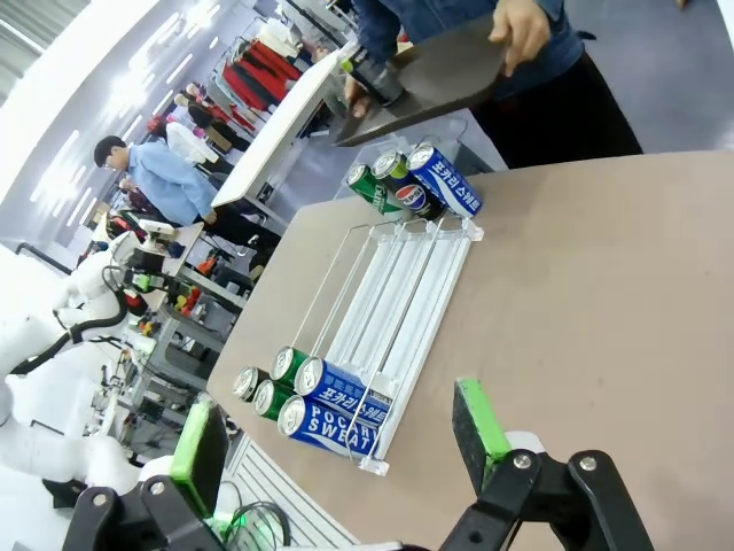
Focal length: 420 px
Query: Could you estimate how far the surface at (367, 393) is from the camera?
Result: Looks like 51.6 centimetres.
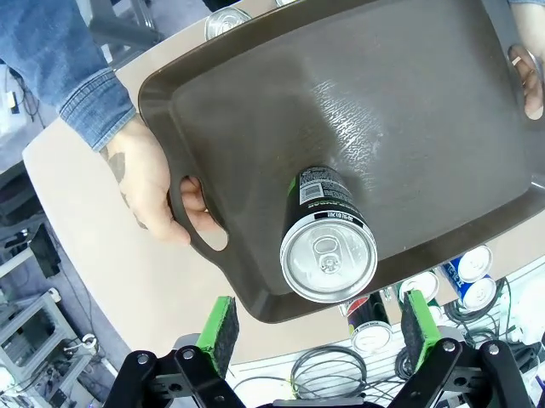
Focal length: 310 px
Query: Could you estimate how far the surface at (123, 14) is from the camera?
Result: Looks like 105.3 centimetres.
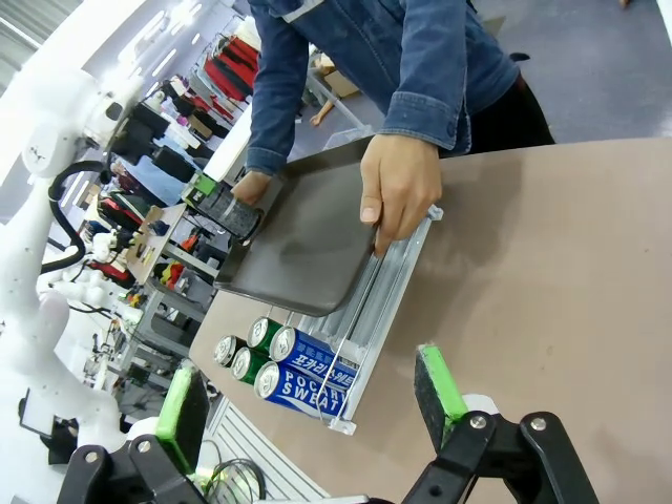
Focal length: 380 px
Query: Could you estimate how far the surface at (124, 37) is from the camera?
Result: Looks like 344.5 centimetres.
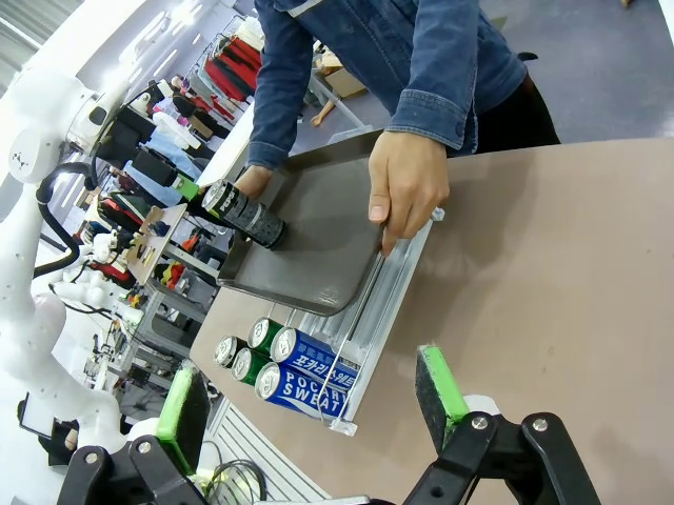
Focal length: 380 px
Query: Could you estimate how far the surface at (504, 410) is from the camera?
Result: Looks like 37.7 centimetres.
